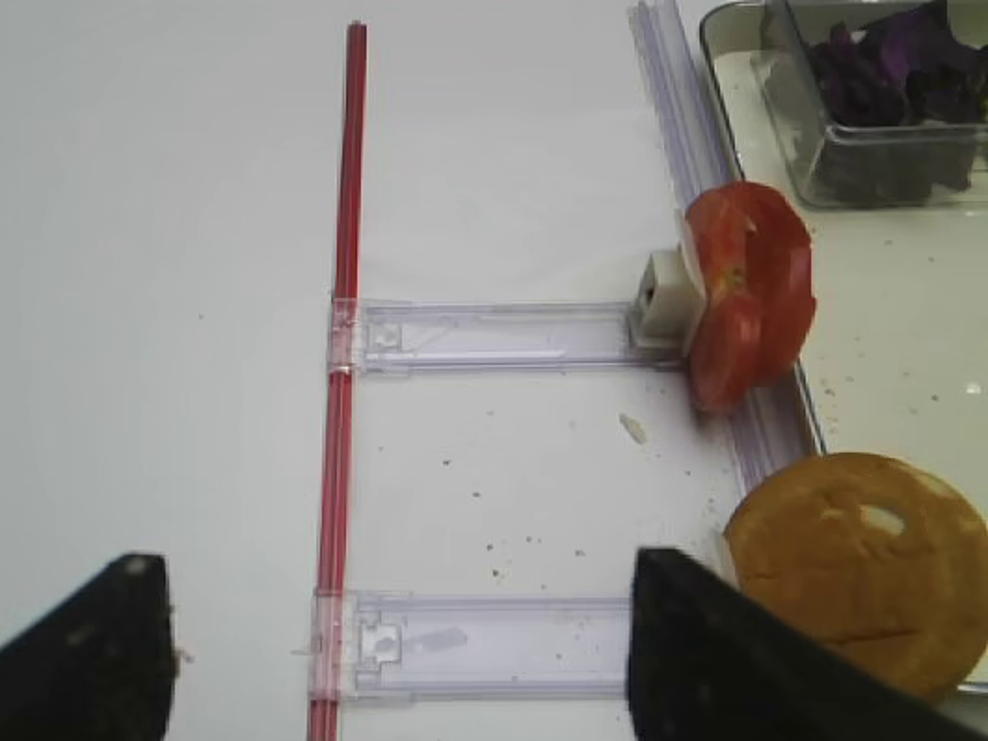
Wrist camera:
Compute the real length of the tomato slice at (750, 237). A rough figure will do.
8 cm
